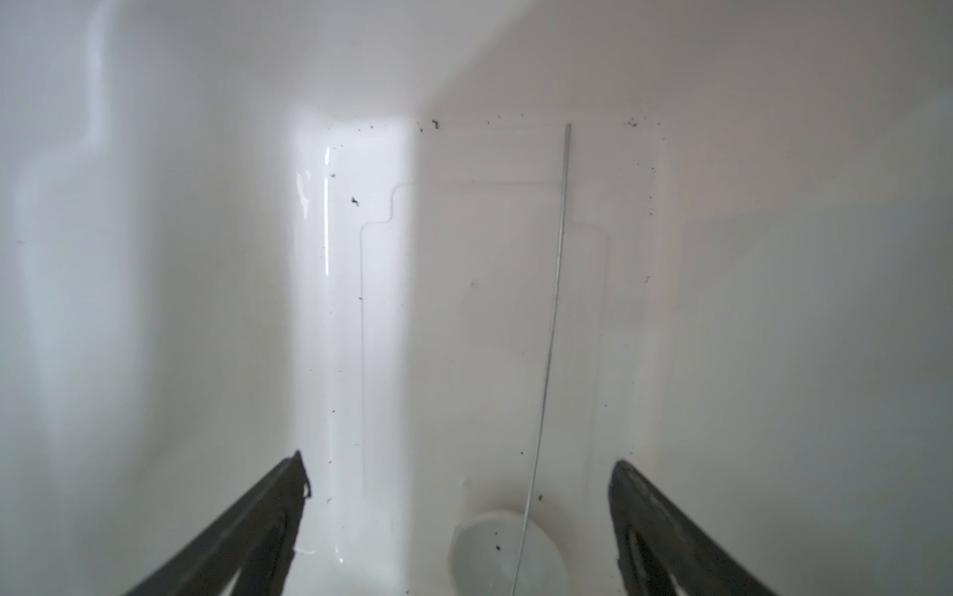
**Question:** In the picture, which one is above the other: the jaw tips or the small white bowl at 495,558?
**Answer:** the jaw tips

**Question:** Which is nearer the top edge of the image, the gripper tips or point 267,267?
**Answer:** point 267,267

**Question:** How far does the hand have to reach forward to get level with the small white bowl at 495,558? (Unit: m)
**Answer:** 0.051 meters

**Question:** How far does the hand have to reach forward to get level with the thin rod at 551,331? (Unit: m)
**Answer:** 0.089 meters

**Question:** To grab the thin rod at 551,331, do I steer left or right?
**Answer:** right

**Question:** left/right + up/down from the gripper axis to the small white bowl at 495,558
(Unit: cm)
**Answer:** right by 2.5 centimeters and down by 14.0 centimeters

